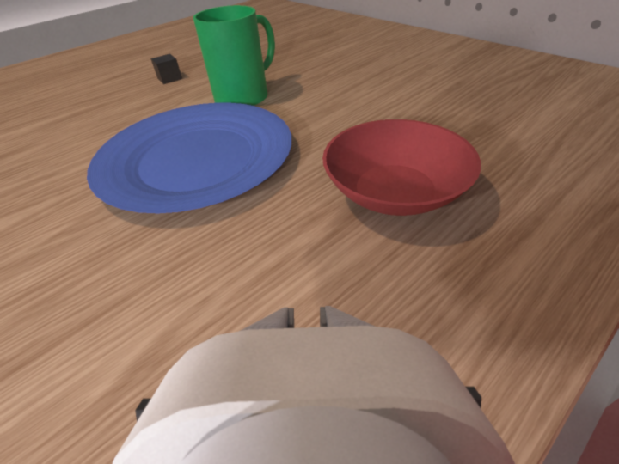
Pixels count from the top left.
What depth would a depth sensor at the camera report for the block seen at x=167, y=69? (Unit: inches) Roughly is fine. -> 21 inches.
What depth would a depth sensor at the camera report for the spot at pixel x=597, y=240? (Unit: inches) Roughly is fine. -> 11 inches.
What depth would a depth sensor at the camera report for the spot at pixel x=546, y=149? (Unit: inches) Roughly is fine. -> 14 inches.
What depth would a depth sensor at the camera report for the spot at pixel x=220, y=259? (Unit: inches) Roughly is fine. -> 11 inches.
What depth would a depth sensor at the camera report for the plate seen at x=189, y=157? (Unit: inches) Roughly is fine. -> 15 inches.
